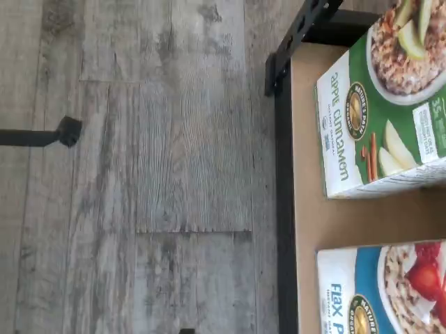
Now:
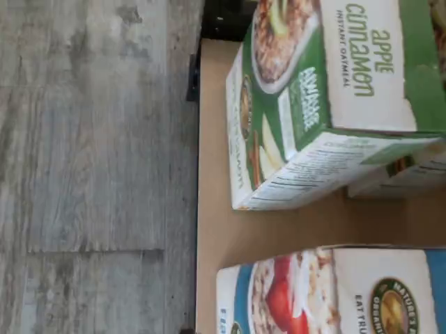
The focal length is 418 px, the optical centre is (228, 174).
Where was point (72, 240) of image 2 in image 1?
[173, 222]
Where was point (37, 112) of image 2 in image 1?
[134, 106]
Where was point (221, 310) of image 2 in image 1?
[333, 285]
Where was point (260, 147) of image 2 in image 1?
[381, 149]
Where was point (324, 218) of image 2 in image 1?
[403, 205]
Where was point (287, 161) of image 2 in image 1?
[422, 164]
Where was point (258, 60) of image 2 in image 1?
[379, 73]
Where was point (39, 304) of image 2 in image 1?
[149, 278]
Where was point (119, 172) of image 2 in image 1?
[209, 161]
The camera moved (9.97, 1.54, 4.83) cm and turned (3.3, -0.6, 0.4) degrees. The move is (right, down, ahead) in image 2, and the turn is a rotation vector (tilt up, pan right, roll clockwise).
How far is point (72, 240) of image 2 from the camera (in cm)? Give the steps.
In image 1: (173, 222)
Lens distortion: small
With the camera's turn undone = (173, 222) rotated by (-3.3, 0.6, -0.4) degrees = (177, 247)
Parallax in x = 177 - 72 = 105 px
Pixels from centre = 177 - 228 = -51 px
Depth = (focal length * move right - pixels from centre * move ahead) / parallax = (418 * 9.97 - (-51) * 4.83) / 105 = (4167.46 - (-246.33)) / 105 = 4413.79 / 105 = 42.0 cm
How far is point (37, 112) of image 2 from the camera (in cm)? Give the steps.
In image 1: (134, 106)
Lens distortion: small
With the camera's turn undone = (134, 106) rotated by (-3.3, 0.6, -0.4) degrees = (139, 131)
Parallax in x = 139 - 37 = 102 px
Pixels from centre = 139 - 228 = -89 px
Depth = (focal length * move right - pixels from centre * move ahead) / parallax = (418 * 9.97 - (-89) * 4.83) / 102 = (4167.46 - (-429.87)) / 102 = 4597.33 / 102 = 45.1 cm
